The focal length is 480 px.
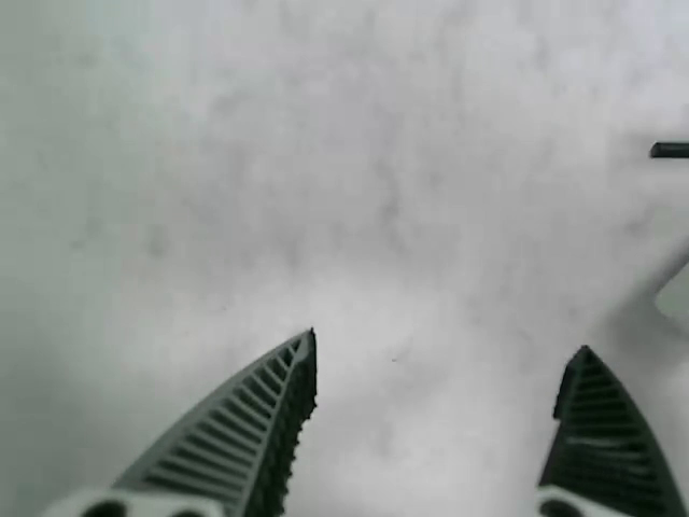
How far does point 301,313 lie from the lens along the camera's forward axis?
164 millimetres

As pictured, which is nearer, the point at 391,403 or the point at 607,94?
the point at 607,94

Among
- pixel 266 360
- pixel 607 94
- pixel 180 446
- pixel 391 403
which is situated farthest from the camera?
pixel 391 403

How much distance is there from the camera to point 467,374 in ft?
0.542

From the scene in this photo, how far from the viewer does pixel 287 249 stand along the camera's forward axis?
0.159 metres

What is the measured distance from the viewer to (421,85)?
5.77 inches

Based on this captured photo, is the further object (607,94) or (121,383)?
(121,383)

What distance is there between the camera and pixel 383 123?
0.149 metres

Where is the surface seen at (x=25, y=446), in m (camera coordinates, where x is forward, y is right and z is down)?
(0.180, -0.119, 0.069)

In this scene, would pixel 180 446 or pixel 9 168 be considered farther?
pixel 9 168

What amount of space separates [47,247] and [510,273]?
6.04 inches

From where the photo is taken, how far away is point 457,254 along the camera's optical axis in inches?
6.17

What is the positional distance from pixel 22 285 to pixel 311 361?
0.115m

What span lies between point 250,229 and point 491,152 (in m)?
0.080

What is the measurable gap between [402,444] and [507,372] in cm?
4.5

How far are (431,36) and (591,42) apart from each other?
4.6 cm

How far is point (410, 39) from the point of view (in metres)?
0.144

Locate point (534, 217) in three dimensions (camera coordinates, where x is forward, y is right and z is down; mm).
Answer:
(153, 59, -14)

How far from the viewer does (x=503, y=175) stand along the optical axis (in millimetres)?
151

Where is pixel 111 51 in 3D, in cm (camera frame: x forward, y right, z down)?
(15.0, -7.2, -6.4)

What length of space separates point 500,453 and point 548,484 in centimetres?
9.1

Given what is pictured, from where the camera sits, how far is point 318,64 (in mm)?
147

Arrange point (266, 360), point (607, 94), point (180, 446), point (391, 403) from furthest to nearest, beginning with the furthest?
point (391, 403), point (607, 94), point (266, 360), point (180, 446)
